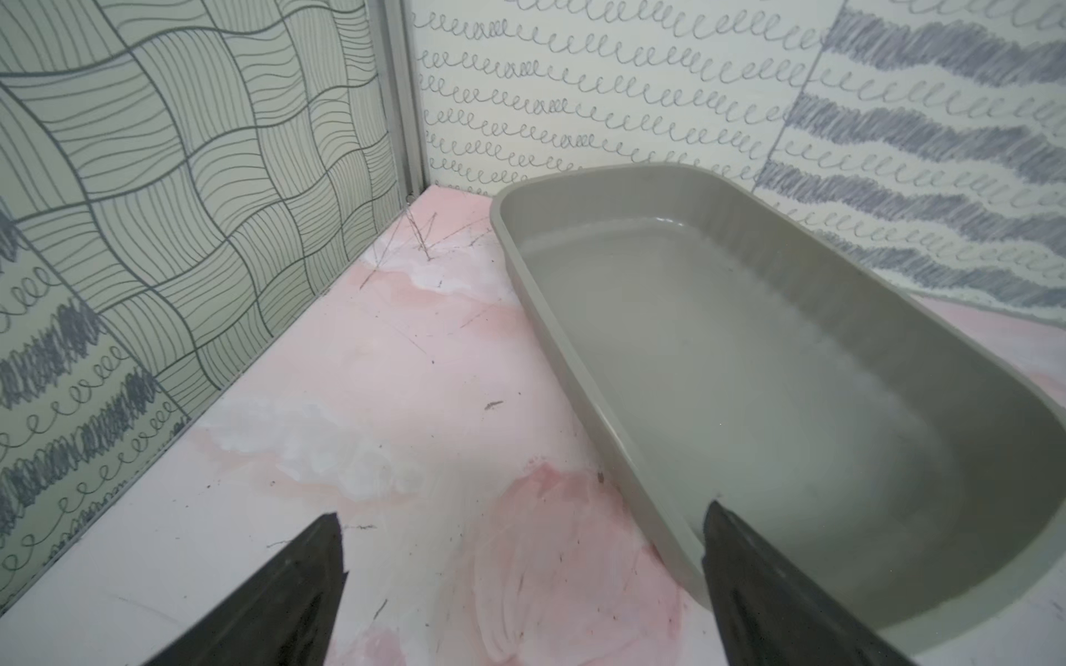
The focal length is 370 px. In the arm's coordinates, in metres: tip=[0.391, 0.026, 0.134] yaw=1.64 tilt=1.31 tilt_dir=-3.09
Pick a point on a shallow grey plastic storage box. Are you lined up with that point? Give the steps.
Shallow grey plastic storage box: at (778, 220)
Going straight down, the gripper lands at: (508, 641)
Error right in the picture: about 0.229 m
Error up in the picture: about 0.269 m
Picture right, in the arm's axes = (cos(yaw), sin(yaw)) = (cos(1.64), sin(1.64)) = (-0.069, 0.998)
Picture up, in the arm's axes = (-sin(yaw), cos(yaw)) = (-0.998, -0.069)
Move = error right * picture right + error up * picture up = 0.229 * (-0.069, 0.998) + 0.269 * (-0.998, -0.069) = (-0.284, 0.210) m
New position = tip + move = (0.391, 0.026) + (-0.284, 0.210) = (0.107, 0.236) m
Distance to move = sqrt((-0.284)^2 + 0.210^2) = 0.353 m
Lined up (within 0.02 m)? 0.353 >= 0.02, so no
